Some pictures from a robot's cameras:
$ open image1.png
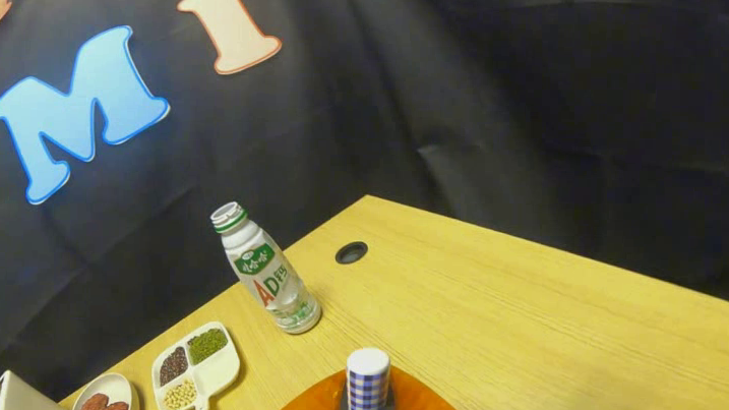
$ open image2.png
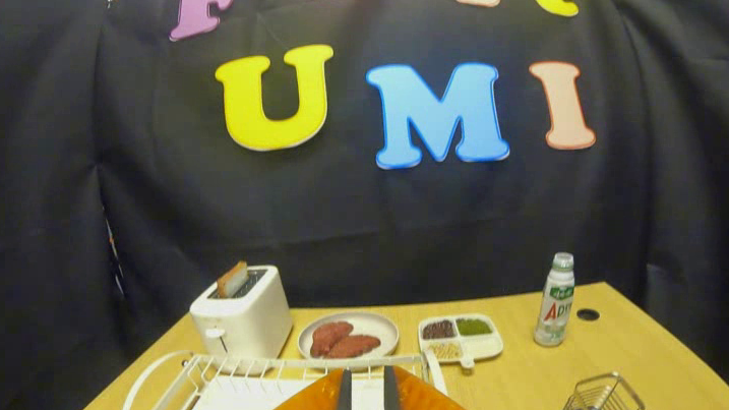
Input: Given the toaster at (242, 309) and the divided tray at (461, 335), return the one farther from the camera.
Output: divided tray
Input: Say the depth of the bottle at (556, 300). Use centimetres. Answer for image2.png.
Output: 48.1
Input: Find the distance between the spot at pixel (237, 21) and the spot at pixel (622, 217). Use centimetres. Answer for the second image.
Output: 136.0
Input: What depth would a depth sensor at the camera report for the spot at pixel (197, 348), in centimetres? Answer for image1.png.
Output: 39.2
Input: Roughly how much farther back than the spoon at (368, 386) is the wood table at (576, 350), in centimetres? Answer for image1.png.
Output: 13.4
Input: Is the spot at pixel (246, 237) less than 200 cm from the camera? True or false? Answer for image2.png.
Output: True
